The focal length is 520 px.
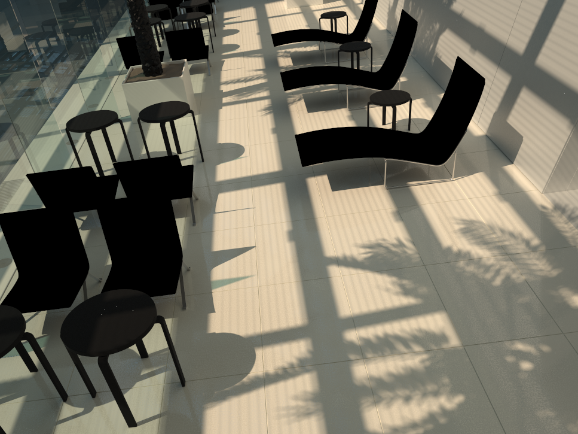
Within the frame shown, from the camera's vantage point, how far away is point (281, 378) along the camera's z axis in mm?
4016

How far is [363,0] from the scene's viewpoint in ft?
49.5

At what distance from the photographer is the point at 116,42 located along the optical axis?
37.9 ft

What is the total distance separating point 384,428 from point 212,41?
11.7 meters

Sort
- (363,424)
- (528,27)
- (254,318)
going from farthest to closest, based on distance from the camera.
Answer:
1. (528,27)
2. (254,318)
3. (363,424)

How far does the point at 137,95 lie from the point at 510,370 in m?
7.33

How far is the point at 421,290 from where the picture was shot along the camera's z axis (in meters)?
4.80

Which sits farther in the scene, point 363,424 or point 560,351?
point 560,351

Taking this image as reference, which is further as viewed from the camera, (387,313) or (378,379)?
(387,313)

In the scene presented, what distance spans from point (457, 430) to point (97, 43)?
796 cm

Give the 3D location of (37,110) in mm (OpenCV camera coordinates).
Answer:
(-2920, -1207, 6361)

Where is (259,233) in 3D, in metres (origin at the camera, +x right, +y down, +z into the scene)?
(-0.33, 0.19, 5.91)

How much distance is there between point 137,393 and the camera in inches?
158

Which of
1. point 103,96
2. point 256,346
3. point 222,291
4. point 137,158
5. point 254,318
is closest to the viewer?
point 256,346

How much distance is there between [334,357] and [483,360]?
118cm

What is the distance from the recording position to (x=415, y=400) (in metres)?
3.70

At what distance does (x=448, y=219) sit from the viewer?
578 centimetres

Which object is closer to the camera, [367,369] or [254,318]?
[367,369]

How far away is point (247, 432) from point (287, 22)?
12.5 meters

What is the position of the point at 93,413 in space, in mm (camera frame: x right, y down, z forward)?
(-1537, 1521, 3879)

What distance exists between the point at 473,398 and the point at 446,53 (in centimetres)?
690

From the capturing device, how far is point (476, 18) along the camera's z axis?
27.0ft

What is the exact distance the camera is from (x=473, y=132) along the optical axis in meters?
7.62
